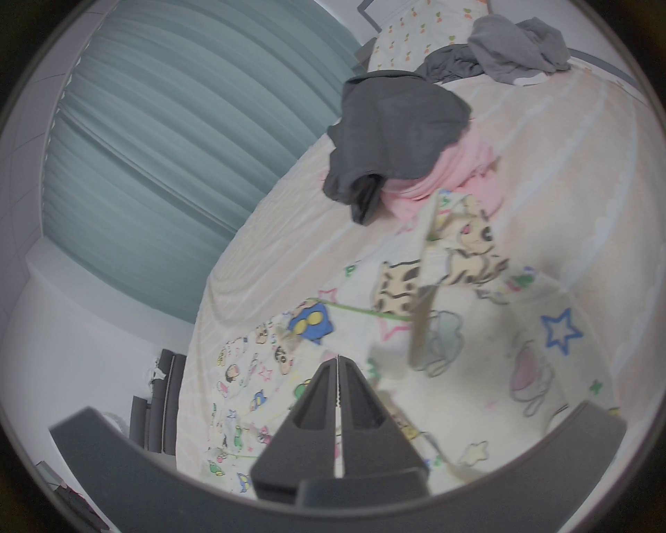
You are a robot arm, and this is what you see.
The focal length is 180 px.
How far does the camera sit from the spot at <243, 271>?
57 cm
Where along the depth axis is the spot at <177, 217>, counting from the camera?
116 cm
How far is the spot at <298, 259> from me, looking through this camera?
33 cm
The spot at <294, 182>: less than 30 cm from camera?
no
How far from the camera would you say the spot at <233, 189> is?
119 cm
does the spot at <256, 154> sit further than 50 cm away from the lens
yes
